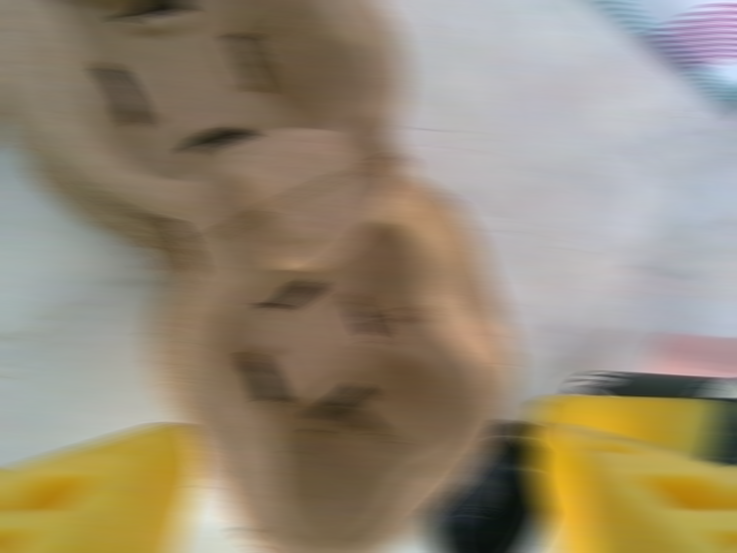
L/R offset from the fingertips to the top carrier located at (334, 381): 11 millimetres to the left.
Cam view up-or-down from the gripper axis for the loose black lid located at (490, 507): Down.
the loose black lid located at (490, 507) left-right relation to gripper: Right.
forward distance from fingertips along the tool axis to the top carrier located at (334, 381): 71 millimetres.
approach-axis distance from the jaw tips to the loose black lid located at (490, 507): 114 millimetres.
